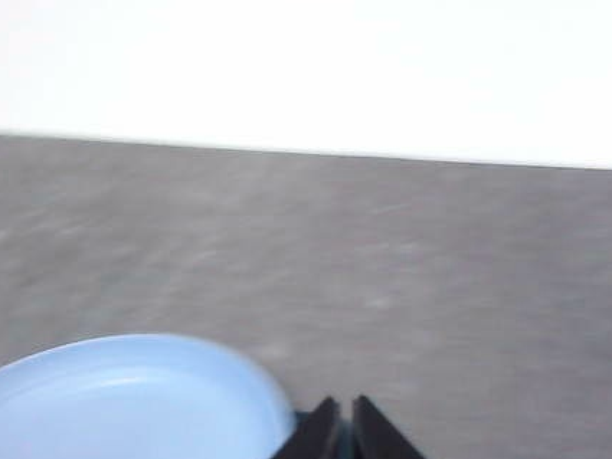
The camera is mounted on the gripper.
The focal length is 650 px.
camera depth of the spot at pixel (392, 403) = 38.0 cm
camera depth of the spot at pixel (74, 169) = 68.4 cm
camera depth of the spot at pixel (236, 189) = 64.1 cm
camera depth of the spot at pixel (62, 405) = 36.6 cm
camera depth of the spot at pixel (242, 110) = 70.9 cm
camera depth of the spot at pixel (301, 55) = 67.1 cm
